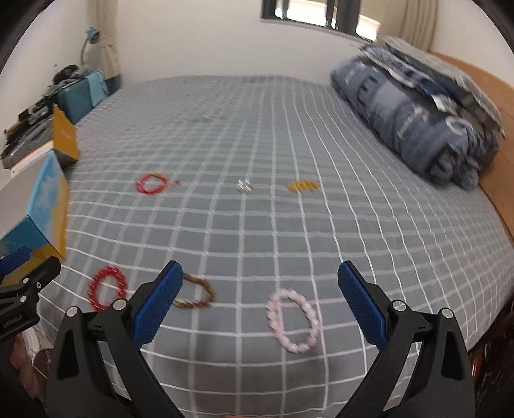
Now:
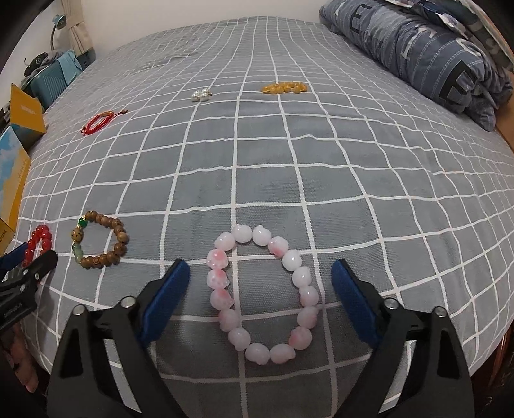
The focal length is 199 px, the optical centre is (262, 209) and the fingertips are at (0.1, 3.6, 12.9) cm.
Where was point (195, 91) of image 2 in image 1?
[239, 180]
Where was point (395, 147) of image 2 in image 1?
[372, 238]
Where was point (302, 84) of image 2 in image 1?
[315, 182]
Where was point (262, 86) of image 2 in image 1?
[287, 182]
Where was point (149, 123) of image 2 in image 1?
[207, 204]
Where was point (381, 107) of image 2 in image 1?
[369, 202]
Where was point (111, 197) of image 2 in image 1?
[192, 263]
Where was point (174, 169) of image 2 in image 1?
[237, 249]
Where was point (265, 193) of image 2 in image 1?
[294, 272]
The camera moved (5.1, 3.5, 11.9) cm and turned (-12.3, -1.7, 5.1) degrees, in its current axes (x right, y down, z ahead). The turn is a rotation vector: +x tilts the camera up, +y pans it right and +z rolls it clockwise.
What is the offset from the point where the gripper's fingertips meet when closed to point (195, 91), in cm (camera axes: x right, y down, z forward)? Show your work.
Match in image 1: (239, 180)
Lens distortion: too large to triangulate
Estimated depth ~ 22.0 cm
Right of the camera ~ -8.9 cm
Down from the camera ~ -15.7 cm
From the fingertips = (right, down, depth) - fingertips = (-8.9, -15.7, 22.0) - (0.1, 3.6, 12.9) = (-9.0, -19.3, 9.1) cm
Is that point where the fingertips would close? no
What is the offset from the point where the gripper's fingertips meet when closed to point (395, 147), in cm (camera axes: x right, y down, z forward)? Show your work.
Match in image 1: (372, 238)
Lens distortion: too large to triangulate
Estimated depth ~ 17.4 cm
Right of the camera ~ 14.5 cm
Down from the camera ~ -6.8 cm
From the fingertips = (right, down, depth) - fingertips = (14.5, -6.8, 17.4) - (0.1, 3.6, 12.9) = (14.4, -10.4, 4.5) cm
Is that point where the fingertips would close? no
